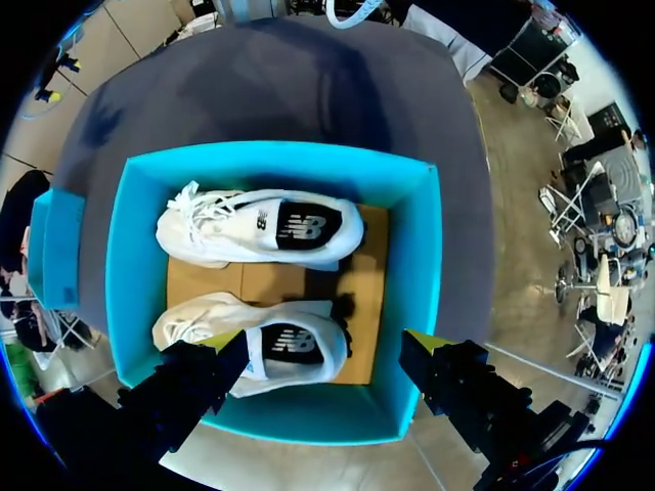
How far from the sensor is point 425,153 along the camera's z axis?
33.5cm

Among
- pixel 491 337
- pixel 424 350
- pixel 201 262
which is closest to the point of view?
pixel 424 350

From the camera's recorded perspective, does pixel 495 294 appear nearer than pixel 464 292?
No

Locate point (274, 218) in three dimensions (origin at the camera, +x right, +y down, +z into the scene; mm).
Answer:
(-49, -31, 204)

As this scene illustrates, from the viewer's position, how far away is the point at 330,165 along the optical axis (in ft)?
0.69

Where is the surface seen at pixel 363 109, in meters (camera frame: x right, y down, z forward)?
(0.071, -0.261, 0.337)

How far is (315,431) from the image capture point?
0.17 m

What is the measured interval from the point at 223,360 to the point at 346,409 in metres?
0.23

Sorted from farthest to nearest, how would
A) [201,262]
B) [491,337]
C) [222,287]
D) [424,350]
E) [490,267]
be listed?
[491,337] > [490,267] > [222,287] > [201,262] > [424,350]

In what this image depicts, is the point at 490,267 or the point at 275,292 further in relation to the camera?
the point at 490,267

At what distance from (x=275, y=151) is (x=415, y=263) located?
0.598 feet

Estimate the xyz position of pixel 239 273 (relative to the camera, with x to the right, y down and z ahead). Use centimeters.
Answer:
(-12.6, 3.4, 30.0)

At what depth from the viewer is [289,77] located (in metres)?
0.34

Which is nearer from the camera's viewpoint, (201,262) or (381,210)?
(201,262)

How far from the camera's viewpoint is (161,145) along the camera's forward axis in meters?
0.32

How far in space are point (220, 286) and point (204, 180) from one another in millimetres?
159

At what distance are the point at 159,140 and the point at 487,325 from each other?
0.78 meters

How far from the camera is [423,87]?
350 millimetres

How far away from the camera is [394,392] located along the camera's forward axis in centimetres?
20.3

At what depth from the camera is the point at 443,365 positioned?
63 mm

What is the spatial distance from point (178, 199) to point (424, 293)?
29.9 cm

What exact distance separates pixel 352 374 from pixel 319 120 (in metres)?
0.43

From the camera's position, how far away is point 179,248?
0.23m
